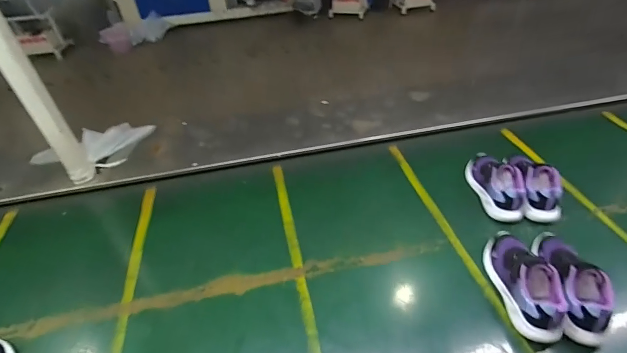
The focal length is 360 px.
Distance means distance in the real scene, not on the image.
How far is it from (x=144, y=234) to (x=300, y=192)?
0.386 meters

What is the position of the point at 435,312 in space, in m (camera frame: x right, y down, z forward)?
(0.227, 0.252, 0.662)

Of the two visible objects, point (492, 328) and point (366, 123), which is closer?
point (492, 328)

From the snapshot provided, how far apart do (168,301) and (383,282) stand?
0.423m

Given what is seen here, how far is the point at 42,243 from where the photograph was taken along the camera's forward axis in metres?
0.838

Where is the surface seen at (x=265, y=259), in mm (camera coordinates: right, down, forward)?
(-113, 194, 832)

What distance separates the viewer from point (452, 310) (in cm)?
66.4

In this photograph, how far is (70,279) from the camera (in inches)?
32.26

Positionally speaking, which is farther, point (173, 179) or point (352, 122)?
point (352, 122)

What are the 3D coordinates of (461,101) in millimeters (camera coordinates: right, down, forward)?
(581, -294, 1396)

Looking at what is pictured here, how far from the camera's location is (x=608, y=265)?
30.38 inches

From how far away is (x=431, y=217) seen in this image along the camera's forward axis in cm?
81.3

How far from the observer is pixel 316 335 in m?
0.636

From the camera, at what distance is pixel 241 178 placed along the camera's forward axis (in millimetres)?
949

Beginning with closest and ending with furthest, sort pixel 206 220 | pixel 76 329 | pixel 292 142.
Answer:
pixel 76 329 < pixel 206 220 < pixel 292 142

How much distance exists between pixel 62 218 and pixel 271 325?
1.997ft

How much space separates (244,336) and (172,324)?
13.9 centimetres

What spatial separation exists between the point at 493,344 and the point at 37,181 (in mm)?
1198

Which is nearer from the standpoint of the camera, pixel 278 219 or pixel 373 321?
pixel 373 321

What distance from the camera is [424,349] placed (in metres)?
0.617

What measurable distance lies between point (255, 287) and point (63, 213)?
1.791 ft

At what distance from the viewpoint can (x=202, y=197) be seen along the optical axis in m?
0.908

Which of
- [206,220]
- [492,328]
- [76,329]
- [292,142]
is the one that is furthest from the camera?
[292,142]
